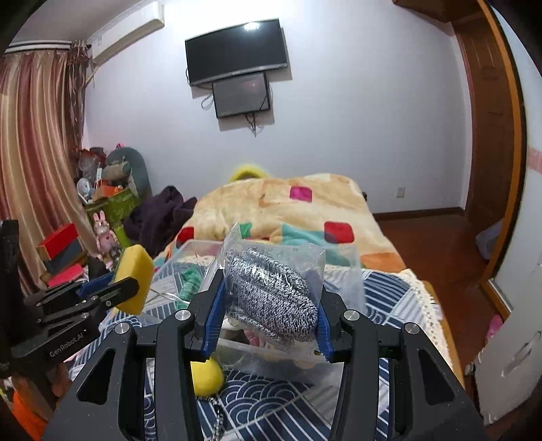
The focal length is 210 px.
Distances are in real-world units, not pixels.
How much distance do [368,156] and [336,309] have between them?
5.332ft

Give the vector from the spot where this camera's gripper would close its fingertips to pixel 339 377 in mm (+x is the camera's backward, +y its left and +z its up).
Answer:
(-13, -65, -98)

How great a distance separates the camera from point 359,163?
1440 millimetres

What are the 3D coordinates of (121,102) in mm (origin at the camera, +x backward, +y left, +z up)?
(-1316, 1290, 1107)

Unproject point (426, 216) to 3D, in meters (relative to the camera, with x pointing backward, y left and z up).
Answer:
(-1.574, -1.557, 0.090)

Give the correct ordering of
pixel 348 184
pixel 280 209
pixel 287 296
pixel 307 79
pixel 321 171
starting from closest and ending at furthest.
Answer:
pixel 287 296 → pixel 280 209 → pixel 348 184 → pixel 307 79 → pixel 321 171

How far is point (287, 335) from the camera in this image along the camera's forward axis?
0.301 feet

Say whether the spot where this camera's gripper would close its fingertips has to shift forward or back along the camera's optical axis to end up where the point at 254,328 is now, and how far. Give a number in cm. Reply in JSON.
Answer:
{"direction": "back", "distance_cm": 2.8}

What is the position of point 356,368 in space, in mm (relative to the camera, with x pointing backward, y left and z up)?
(-48, -28, -43)

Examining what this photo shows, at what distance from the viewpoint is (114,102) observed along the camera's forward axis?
1.309 metres

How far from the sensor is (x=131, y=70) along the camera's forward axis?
117.9cm

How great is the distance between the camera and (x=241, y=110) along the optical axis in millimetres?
1286

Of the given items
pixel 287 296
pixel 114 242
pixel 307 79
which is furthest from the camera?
pixel 307 79

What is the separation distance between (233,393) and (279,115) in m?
1.524

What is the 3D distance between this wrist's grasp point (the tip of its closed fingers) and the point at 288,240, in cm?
40.4

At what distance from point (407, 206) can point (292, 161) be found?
43.71 inches

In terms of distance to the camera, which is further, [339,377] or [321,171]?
[321,171]

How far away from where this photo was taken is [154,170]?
1.603m

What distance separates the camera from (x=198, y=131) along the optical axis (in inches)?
56.68

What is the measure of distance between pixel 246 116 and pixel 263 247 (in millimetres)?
1482

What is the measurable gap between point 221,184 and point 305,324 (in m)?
1.625

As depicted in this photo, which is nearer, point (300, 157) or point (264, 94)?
point (264, 94)

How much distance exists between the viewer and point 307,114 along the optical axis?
1.322m

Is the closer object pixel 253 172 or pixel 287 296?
pixel 287 296

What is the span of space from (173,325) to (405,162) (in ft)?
6.064

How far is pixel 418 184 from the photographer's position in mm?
1443

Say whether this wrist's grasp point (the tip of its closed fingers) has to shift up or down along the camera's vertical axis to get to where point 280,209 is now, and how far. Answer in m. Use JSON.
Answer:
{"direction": "up", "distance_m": 0.087}
